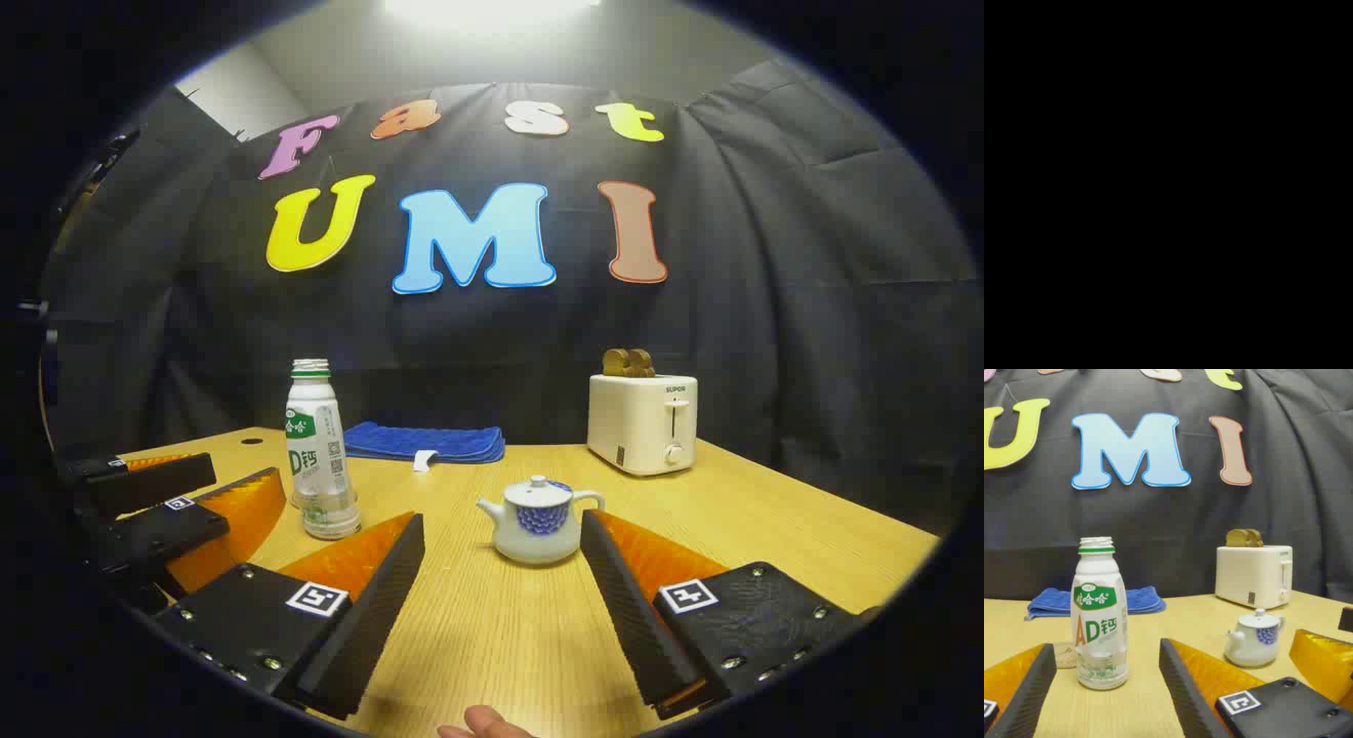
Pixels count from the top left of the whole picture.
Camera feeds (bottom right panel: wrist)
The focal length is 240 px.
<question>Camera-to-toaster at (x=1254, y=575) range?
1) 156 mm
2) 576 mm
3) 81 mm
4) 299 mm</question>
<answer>2</answer>
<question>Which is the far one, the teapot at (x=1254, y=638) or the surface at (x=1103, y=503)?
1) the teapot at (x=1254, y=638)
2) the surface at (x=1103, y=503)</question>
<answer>2</answer>
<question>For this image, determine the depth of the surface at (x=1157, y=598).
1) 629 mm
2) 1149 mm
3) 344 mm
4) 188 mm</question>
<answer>1</answer>
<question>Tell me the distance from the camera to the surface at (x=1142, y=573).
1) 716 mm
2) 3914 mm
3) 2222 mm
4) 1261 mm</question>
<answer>1</answer>
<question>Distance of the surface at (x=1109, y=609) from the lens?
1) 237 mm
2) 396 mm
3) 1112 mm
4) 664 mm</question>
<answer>1</answer>
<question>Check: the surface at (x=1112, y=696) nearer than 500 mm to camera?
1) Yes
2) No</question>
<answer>1</answer>
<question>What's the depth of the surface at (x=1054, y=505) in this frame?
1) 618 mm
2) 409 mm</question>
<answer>1</answer>
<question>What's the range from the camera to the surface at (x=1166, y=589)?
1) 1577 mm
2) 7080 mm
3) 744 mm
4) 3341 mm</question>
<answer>3</answer>
